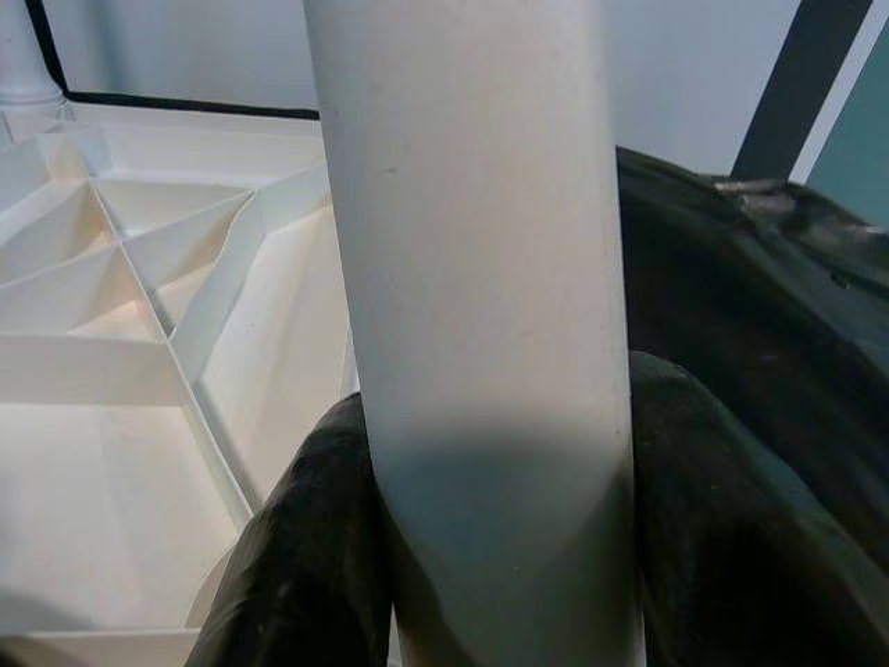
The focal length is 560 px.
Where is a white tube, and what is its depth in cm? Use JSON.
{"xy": [464, 107], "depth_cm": 5.8}
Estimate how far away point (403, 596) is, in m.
0.069
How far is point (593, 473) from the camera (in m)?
0.063
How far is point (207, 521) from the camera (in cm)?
19.0
